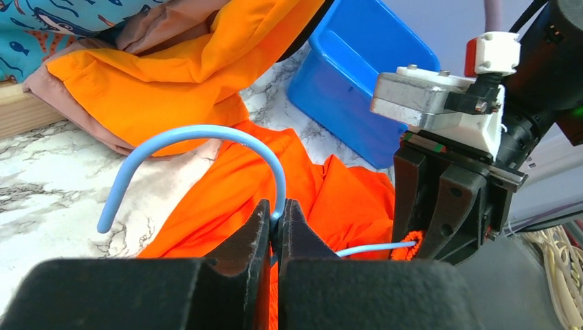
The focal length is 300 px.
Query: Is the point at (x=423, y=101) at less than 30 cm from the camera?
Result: Yes
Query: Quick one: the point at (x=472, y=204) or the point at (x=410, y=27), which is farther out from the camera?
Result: The point at (x=410, y=27)
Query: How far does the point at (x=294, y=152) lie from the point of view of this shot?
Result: 44.3 cm
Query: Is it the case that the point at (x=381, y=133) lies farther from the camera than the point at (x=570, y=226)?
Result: No
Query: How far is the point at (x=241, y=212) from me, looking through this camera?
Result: 36.3 cm
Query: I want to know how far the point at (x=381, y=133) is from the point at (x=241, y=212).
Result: 28.2 cm
